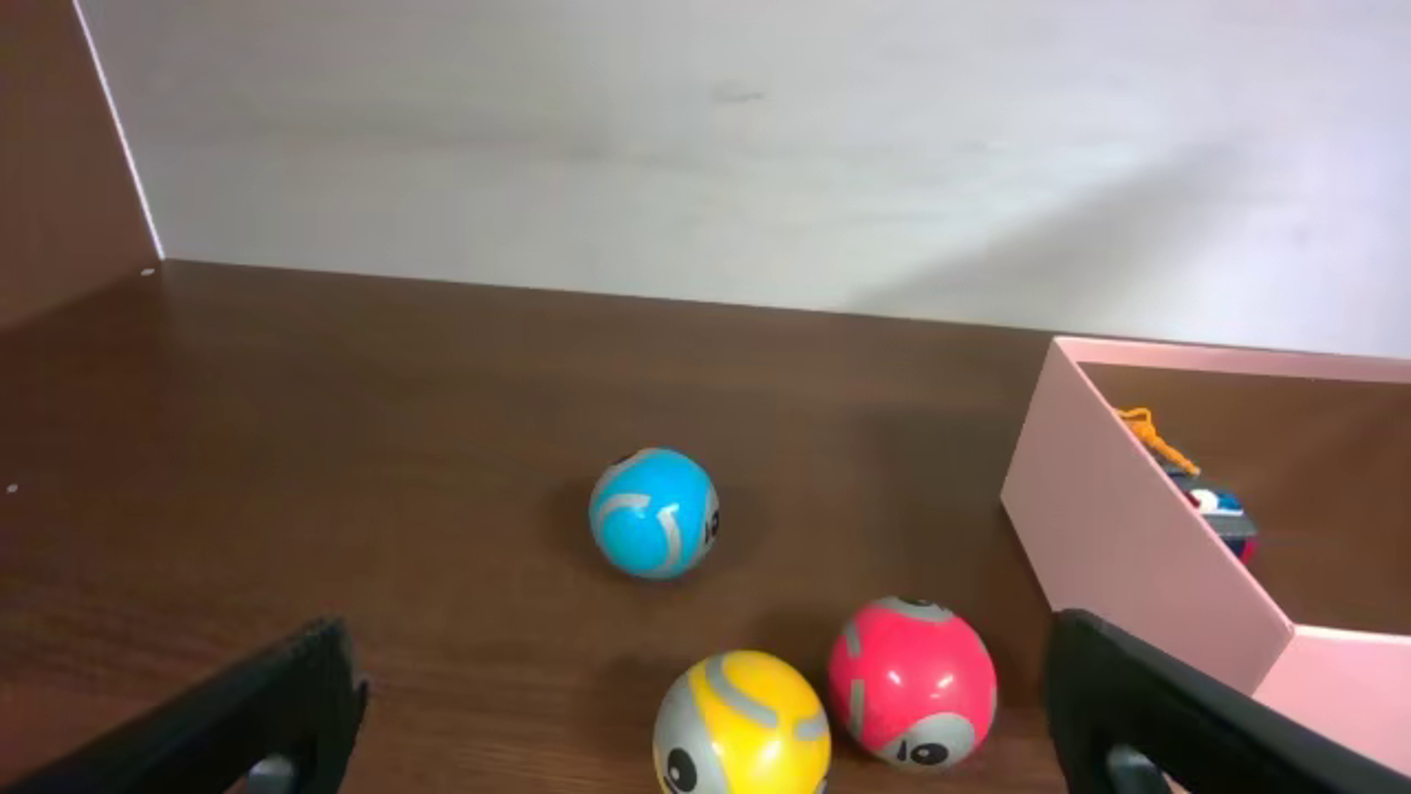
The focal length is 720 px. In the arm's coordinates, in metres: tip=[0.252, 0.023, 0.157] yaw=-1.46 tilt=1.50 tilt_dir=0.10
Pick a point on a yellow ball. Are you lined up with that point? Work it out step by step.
Yellow ball: at (741, 742)
Where the gripper would land, going straight down: below the image
Gap right in the image ≈ 0.018 m
Gap up in the image ≈ 0.070 m
Image right, in the arm's axes = (cos(yaw), sin(yaw)) = (cos(-1.46), sin(-1.46)) = (0.111, -0.994)
Image up, in the arm's axes = (-sin(yaw), cos(yaw)) = (0.994, 0.111)
Move = gap right × image right + gap up × image up = 0.018 × (0.111, -0.994) + 0.070 × (0.994, 0.111) = (0.072, -0.010) m
Goal = tip + move = (0.252, 0.023) + (0.072, -0.010) = (0.324, 0.013) m
Length of the move = √(0.072² + (-0.010)²) = 0.073 m
Lined up (within 0.02 m)? 0.073 ≥ 0.02, so no
